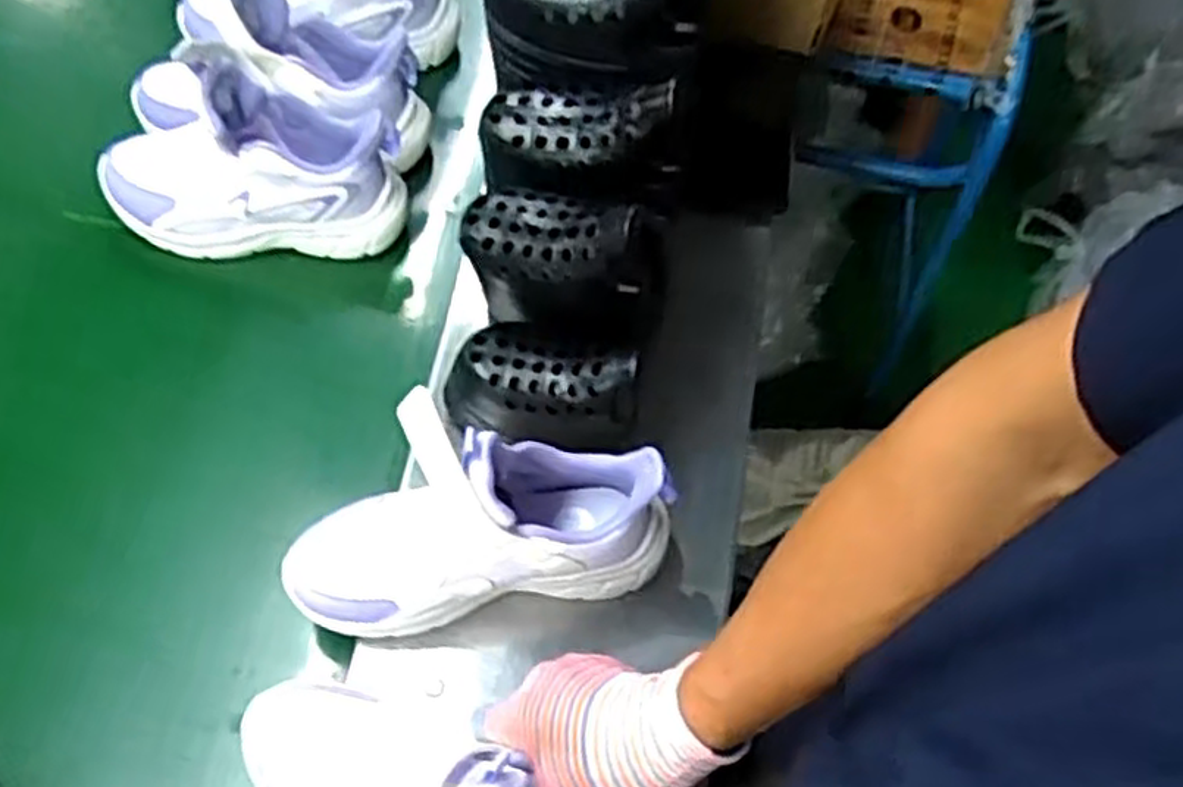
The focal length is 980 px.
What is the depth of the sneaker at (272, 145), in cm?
76.3
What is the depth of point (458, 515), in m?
0.550
